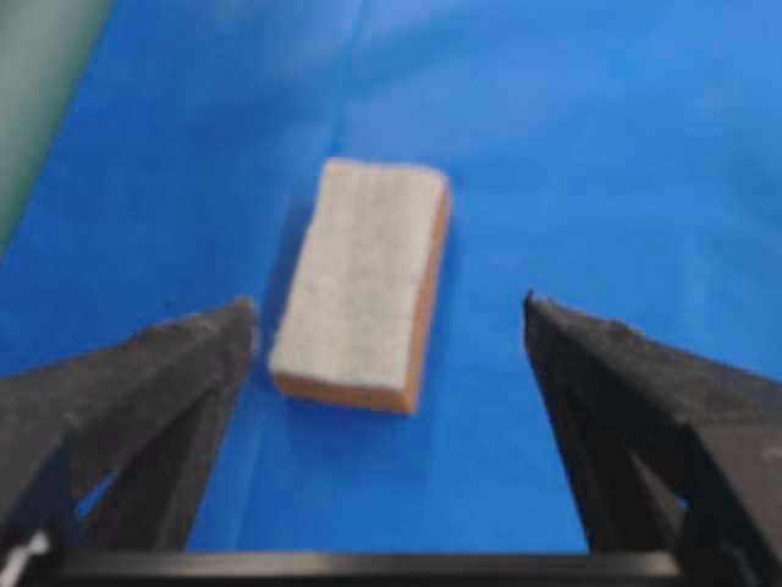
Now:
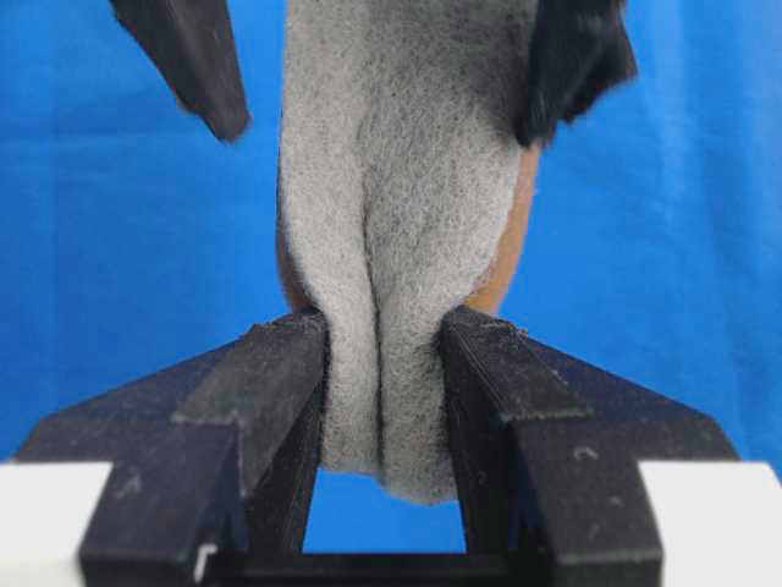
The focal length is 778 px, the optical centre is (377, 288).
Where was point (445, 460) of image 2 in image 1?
moved
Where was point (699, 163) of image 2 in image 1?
out of view
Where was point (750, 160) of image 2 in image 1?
out of view
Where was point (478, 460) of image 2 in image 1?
on the gripper
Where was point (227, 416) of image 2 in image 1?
on the gripper
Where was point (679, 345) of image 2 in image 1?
out of view
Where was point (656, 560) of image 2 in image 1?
on the gripper
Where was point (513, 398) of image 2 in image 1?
on the gripper
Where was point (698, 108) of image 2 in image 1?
out of view
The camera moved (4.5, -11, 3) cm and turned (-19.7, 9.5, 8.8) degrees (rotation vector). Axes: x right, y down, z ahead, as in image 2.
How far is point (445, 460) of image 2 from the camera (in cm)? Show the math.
Match in image 1: it moved, so can't triangulate
Estimated depth ≈ 13.9 cm
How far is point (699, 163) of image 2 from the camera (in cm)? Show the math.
Match in image 1: out of view, so can't triangulate
Estimated depth ≈ 27.9 cm
